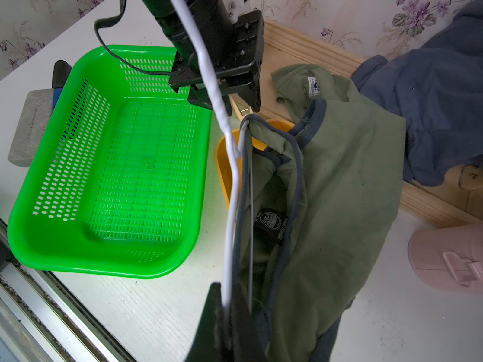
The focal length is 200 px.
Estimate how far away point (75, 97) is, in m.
0.360
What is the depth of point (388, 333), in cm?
31.5
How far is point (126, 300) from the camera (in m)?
0.335
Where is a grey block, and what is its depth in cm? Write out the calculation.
Pixel: (29, 125)
Endpoints: (18, 166), (44, 89)
Span in the image = √((44 − 18)² + (166 − 89)²) = 81 px
Physical span ≈ 16.3 cm
Depth = focal length × physical span ÷ span in the image = 200 × 16.3 ÷ 81 = 40.2 cm
